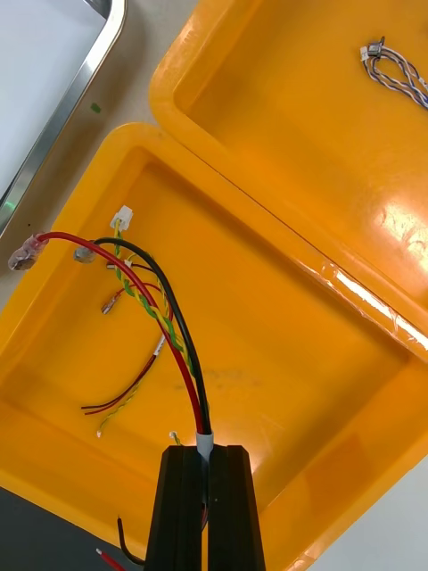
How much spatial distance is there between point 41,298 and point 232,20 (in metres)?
0.232

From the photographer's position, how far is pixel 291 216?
0.234m

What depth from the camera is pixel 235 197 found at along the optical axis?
0.229 metres

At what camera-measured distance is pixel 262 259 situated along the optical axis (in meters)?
0.306

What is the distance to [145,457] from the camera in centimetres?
36.0

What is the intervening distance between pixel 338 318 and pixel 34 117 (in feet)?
1.008

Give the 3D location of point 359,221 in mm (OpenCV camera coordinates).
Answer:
(131, -54, 298)

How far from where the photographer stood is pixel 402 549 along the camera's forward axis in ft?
1.337

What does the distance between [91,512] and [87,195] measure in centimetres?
27.0

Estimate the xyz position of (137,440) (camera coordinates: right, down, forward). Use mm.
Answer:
(-69, 157, 355)

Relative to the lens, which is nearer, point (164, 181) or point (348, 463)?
point (164, 181)

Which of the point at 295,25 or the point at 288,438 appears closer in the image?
the point at 295,25

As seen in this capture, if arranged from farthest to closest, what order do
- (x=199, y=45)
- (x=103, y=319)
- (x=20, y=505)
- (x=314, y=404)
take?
(x=20, y=505) → (x=314, y=404) → (x=103, y=319) → (x=199, y=45)

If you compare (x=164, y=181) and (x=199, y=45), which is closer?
(x=199, y=45)

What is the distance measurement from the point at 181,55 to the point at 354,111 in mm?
148

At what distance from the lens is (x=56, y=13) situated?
0.833 ft

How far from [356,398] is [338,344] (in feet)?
0.207

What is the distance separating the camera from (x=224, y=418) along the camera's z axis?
0.349 metres

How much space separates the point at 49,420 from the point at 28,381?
4.6 cm

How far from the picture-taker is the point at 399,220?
299 mm

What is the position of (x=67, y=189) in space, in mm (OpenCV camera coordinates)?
(-115, -79, 289)

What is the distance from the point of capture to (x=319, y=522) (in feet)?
1.035

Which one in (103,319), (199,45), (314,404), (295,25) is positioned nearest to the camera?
(199,45)
